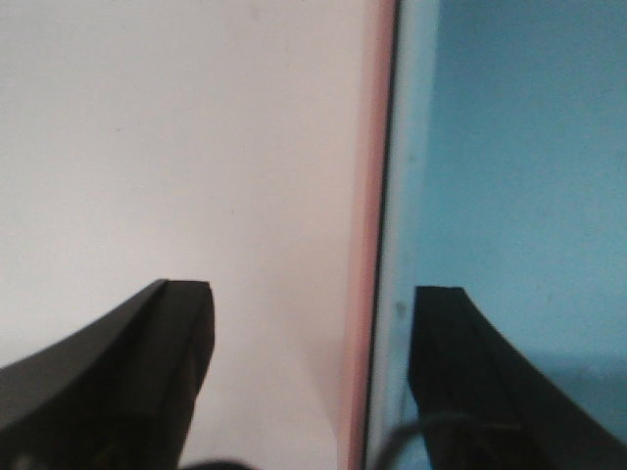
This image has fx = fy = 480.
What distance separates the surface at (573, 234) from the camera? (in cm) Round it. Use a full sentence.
From the viewpoint of this photo, the surface at (573, 234) is 20 cm away.
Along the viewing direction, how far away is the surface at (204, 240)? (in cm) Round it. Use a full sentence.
Looking through the camera, the surface at (204, 240) is about 22 cm away.
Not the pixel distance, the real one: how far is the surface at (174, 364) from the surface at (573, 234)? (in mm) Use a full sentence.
The actual distance between the surface at (174, 364) and the surface at (573, 234) is close to 179 mm.
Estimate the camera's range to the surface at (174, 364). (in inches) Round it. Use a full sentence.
The camera is separated from the surface at (174, 364) by 3 in.
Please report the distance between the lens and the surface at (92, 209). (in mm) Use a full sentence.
The estimated depth of the surface at (92, 209) from the camera is 221 mm.
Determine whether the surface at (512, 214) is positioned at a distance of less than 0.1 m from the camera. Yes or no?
no
